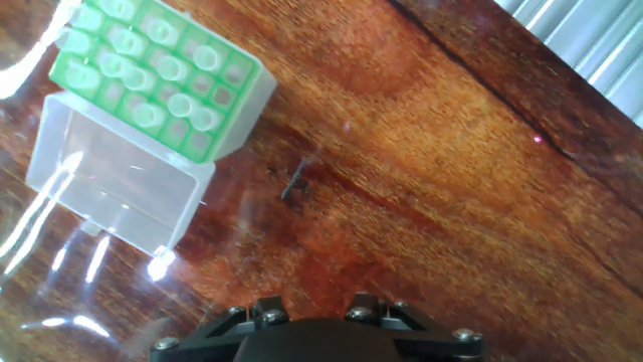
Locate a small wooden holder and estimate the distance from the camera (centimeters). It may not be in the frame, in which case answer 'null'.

null

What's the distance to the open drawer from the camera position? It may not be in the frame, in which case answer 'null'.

null

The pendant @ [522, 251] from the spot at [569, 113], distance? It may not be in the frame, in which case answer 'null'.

null

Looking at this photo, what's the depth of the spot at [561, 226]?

45.1 cm

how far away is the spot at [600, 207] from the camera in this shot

44.8 cm

